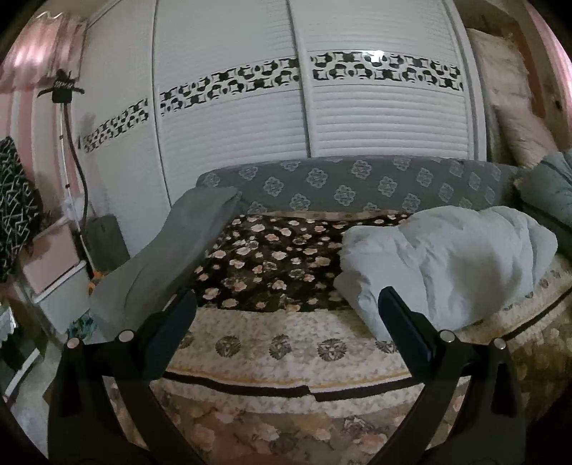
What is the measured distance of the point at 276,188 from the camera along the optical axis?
35.37 inches

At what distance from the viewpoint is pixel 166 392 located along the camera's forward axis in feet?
0.793

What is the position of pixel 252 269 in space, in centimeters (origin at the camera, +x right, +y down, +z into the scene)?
(-8.8, 10.5, 58.1)

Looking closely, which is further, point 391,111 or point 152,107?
point 152,107

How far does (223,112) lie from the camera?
1075 millimetres

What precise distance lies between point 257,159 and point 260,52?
2.082ft

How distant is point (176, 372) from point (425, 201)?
985 mm

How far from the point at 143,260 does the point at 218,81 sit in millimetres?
1037

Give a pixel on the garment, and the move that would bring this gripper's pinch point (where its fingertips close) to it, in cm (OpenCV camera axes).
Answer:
[446,265], offset (29.1, 2.8, 18.9)

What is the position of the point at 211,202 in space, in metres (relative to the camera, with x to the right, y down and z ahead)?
(-0.262, -0.097, 0.739)

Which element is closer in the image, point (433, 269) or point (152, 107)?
point (433, 269)

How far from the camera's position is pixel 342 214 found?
83.8cm

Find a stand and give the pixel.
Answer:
(62, 94)

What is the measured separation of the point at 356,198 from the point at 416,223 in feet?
1.402

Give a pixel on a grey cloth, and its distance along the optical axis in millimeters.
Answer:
[172,258], 551 millimeters

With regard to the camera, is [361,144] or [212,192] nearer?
[212,192]

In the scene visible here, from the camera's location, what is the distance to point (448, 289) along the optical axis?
0.293m

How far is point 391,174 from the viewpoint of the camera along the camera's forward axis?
2.647 ft

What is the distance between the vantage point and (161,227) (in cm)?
140.1

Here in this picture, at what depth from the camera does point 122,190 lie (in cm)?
132.3
